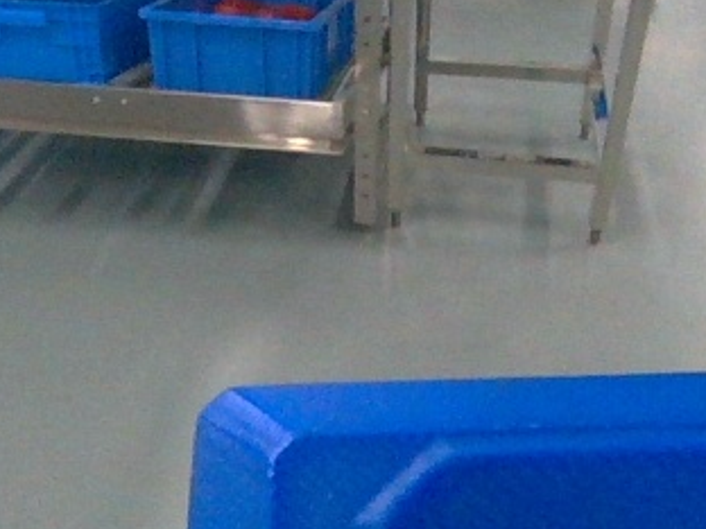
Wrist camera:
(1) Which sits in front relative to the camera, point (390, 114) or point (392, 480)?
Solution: point (392, 480)
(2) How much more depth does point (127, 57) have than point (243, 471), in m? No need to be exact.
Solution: ~1.9m
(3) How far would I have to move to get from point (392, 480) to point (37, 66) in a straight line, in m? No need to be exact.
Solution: ~2.0m
